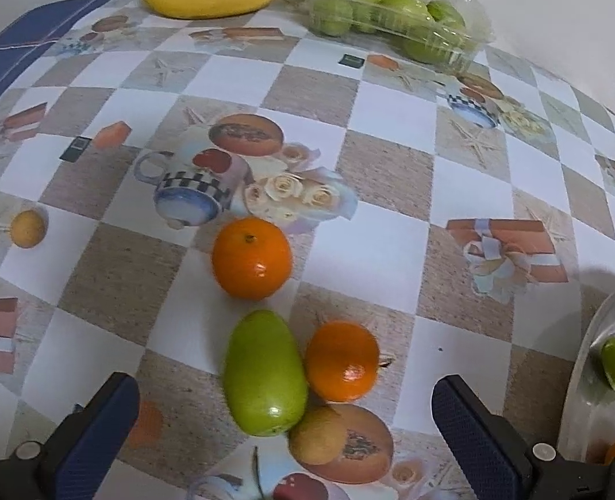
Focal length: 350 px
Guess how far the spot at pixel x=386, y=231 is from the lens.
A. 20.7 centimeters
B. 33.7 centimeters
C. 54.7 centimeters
A.
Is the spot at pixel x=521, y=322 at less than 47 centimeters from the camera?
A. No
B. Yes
B.
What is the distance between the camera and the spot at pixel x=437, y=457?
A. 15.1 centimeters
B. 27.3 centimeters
A.
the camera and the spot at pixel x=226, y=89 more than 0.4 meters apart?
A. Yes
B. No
B.
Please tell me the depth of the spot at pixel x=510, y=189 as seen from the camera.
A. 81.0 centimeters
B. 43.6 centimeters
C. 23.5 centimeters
C.
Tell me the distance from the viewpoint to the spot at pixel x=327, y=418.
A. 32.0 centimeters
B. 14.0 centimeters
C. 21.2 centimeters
B.
